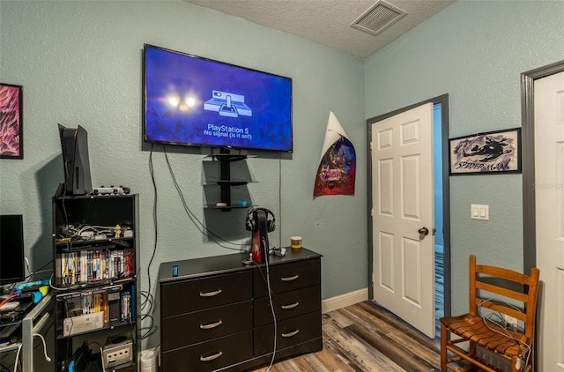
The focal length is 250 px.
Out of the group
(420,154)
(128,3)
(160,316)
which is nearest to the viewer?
(160,316)

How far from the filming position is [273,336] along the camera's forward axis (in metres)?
1.93

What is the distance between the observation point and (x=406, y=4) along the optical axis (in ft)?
7.03

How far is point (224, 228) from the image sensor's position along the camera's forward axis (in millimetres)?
2229

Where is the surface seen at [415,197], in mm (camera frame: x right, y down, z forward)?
(1276, 105, 2389)

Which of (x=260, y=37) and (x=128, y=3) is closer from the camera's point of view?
(x=128, y=3)

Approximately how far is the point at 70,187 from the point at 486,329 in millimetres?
2783

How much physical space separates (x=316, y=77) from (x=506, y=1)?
5.04 ft

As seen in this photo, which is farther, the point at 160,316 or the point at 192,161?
the point at 192,161

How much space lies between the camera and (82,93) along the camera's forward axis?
5.83 ft

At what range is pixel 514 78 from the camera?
178 centimetres

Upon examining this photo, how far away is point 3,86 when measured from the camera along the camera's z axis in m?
1.57

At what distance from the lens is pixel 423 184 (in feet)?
7.57

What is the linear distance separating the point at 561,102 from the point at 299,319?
2329 mm

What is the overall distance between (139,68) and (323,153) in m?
1.81

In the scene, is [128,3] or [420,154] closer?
[128,3]

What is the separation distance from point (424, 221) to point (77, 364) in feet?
9.17

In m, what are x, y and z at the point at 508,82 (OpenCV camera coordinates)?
(1.64, -0.75, 1.81)

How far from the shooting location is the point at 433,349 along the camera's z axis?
2078 mm

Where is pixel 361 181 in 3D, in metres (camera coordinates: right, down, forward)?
(0.94, -0.06, 2.96)

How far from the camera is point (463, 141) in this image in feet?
6.75

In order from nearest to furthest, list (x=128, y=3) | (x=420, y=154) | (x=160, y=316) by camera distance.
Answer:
(x=160, y=316) → (x=128, y=3) → (x=420, y=154)

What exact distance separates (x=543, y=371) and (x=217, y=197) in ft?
8.54
